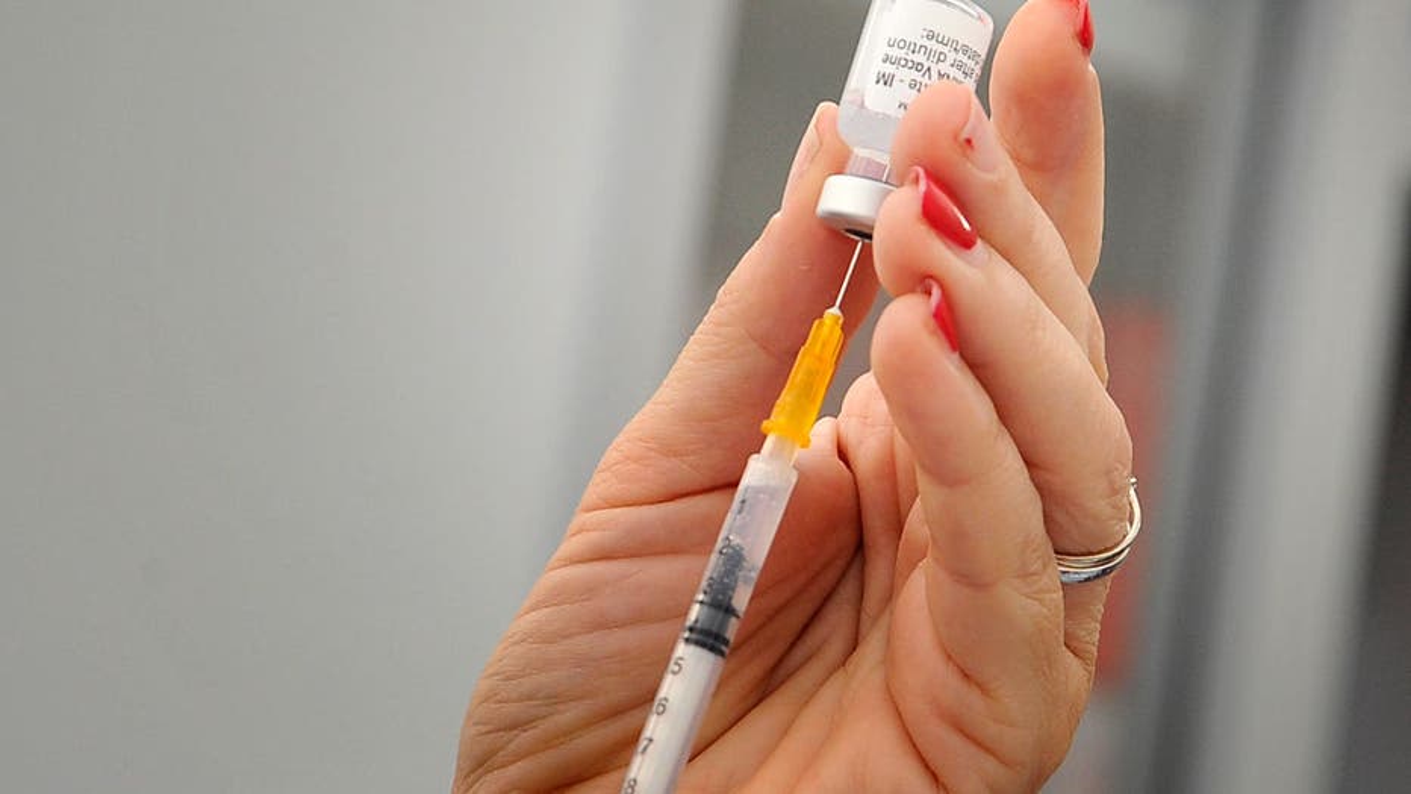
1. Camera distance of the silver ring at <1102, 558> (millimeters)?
342
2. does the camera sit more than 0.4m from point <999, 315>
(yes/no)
no
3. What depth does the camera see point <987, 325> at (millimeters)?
312
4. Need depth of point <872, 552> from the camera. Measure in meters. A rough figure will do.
0.38
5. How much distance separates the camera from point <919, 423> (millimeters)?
314
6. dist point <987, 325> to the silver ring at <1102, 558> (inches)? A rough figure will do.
2
